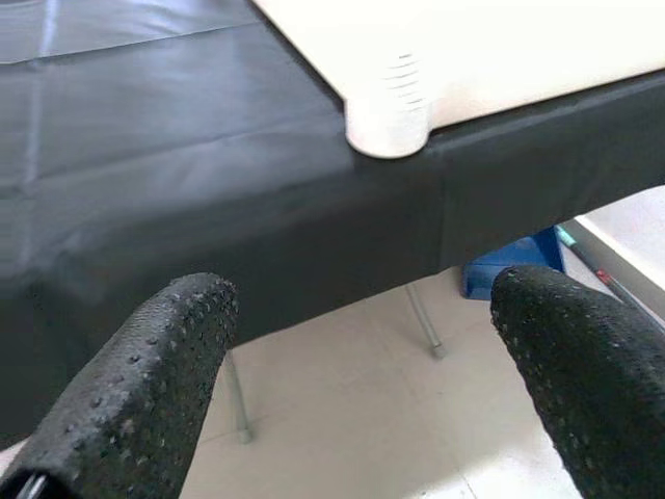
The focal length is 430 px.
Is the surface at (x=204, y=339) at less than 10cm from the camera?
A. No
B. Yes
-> B
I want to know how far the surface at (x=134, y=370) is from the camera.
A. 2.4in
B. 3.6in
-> A
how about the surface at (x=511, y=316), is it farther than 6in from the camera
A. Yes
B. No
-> B
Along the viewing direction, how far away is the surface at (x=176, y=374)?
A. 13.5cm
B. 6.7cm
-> B
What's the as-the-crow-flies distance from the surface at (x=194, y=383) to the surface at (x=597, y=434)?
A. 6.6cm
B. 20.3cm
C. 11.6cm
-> A
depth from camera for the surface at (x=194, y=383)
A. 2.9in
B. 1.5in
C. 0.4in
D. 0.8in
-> A
